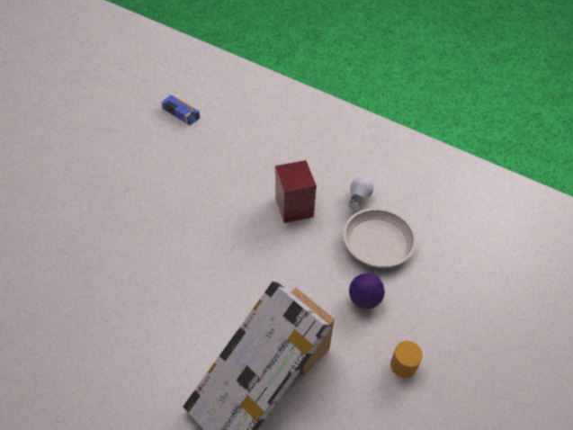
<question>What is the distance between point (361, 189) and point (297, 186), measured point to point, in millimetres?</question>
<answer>100</answer>
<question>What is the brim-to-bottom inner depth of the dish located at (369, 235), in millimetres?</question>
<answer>13</answer>
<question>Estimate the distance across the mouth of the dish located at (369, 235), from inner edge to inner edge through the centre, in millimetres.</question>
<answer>88</answer>
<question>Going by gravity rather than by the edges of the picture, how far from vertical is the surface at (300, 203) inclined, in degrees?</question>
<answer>0</answer>
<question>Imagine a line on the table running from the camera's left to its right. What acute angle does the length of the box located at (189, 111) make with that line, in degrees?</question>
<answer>38</answer>
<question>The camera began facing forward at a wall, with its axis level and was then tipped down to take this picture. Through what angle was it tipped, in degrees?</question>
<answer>51</answer>
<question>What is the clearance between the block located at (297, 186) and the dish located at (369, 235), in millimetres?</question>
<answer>47</answer>
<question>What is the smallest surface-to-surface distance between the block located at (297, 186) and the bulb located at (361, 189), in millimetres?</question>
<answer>47</answer>
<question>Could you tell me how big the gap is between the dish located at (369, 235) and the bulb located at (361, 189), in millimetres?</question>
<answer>4</answer>
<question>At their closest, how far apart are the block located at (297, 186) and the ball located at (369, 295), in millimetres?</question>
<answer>121</answer>
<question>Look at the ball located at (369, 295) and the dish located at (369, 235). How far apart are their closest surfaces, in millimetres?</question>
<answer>21</answer>
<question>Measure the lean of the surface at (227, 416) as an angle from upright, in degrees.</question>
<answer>56</answer>
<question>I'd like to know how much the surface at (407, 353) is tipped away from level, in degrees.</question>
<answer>0</answer>
